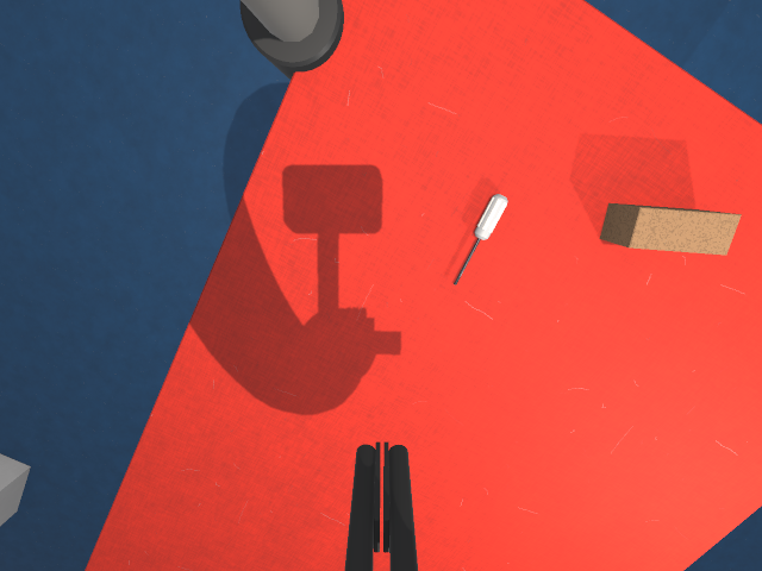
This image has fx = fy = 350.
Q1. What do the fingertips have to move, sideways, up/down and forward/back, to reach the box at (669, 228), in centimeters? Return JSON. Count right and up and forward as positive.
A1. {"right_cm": 26.0, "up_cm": 5.2, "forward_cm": 21.7}

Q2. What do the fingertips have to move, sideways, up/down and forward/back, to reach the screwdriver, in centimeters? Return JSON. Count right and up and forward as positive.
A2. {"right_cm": 10.6, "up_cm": 5.0, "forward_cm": 25.6}

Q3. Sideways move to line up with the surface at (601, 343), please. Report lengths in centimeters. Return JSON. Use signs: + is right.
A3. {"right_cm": 25.4}

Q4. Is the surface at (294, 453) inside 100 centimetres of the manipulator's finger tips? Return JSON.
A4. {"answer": true}

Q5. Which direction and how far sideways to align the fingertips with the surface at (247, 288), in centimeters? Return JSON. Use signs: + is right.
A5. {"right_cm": -15.7}

